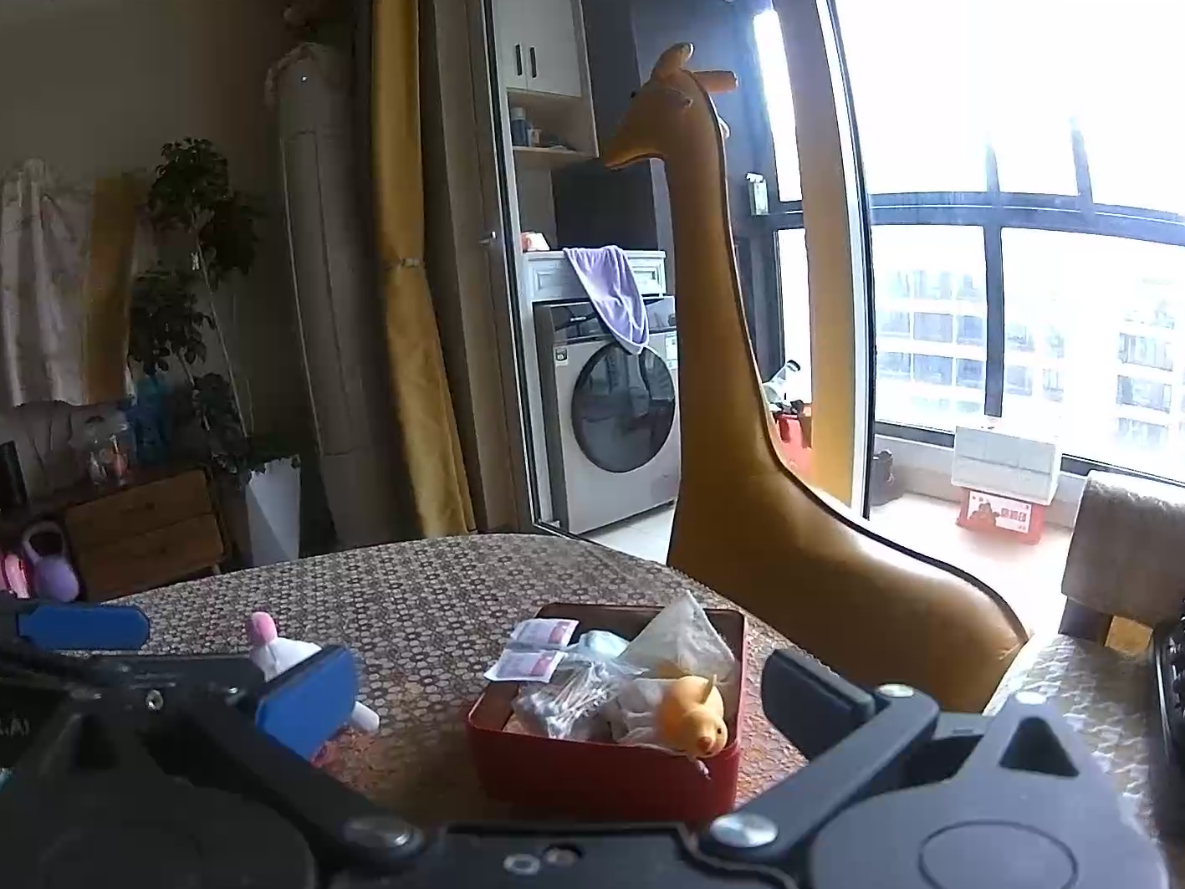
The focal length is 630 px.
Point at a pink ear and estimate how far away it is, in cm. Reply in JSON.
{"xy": [263, 630], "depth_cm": 45.2}
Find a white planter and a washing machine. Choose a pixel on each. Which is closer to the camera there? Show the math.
White planter: pixel (276, 490), depth ≈ 186.0 cm
Washing machine: pixel (610, 403), depth ≈ 214.2 cm
Comparison: 186.0 < 214.2
Closer to the camera: white planter
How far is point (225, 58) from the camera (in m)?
1.497
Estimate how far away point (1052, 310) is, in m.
1.693
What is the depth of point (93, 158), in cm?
137.5
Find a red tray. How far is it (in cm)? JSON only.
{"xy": [592, 780], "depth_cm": 36.8}
